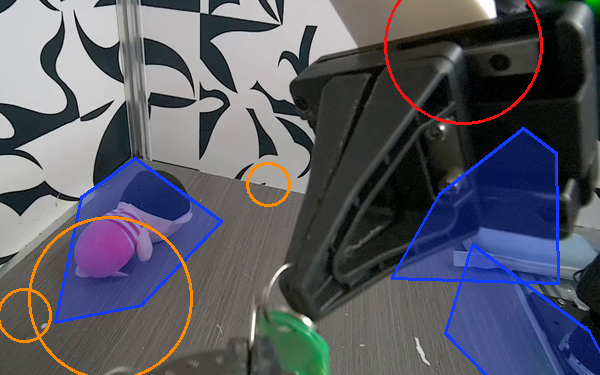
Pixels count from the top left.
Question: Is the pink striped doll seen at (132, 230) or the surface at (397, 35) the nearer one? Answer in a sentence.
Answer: Of the pink striped doll seen at (132, 230) and the surface at (397, 35), the camera is closer to the surface at (397, 35).

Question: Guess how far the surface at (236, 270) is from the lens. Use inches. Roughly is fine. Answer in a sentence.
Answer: The z-distance from the camera to the surface at (236, 270) is 20 inches.

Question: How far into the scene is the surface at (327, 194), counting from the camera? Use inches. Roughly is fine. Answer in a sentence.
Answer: Seen from the camera, the surface at (327, 194) lies at a depth of 4 inches.

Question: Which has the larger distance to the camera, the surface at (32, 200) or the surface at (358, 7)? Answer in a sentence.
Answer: Comparing how far the surface at (32, 200) and the surface at (358, 7) are from the camera, the farther is the surface at (32, 200).

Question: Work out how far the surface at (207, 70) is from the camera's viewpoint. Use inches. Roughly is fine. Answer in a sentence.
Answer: Relative to the camera, the surface at (207, 70) sits at a depth of 27 inches.

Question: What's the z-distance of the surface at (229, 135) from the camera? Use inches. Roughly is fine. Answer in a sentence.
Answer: In camera coordinates, the surface at (229, 135) has a depth of 30 inches.

